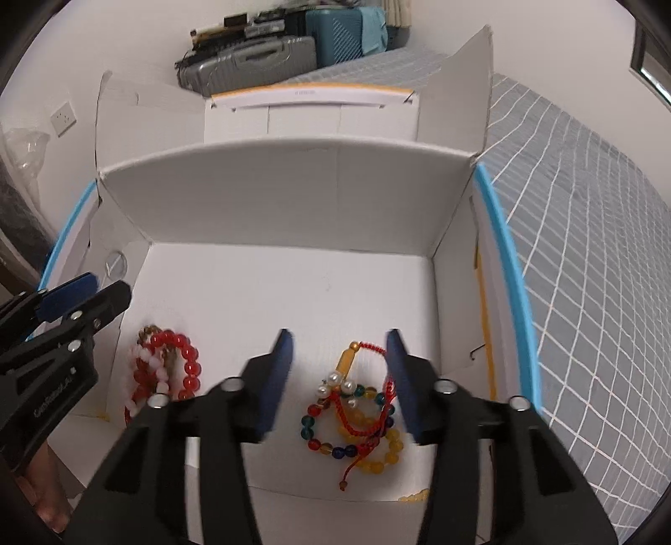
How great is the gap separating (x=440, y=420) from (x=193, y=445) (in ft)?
0.65

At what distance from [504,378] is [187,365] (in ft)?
0.73

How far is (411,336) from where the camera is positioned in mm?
203

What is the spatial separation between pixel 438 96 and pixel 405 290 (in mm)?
218

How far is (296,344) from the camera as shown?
7.90 inches

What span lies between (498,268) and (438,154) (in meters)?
0.08

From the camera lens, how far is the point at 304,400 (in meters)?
0.18

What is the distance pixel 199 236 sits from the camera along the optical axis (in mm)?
239

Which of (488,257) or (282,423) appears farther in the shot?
(282,423)

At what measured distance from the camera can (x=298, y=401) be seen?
0.18m

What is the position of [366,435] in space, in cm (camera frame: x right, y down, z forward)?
(1.6, 11.2, 15.2)

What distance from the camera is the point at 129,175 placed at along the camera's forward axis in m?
0.16

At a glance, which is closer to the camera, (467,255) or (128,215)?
(467,255)

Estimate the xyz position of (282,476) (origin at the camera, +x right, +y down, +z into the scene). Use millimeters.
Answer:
(-45, 153, 146)

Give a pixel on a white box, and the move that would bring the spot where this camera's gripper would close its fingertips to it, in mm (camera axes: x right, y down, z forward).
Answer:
(294, 201), offset (-39, -92, 64)

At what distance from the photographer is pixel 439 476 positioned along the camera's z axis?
1.62 inches

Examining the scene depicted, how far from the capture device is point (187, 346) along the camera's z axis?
0.18 meters

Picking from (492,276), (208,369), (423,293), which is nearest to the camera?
(492,276)
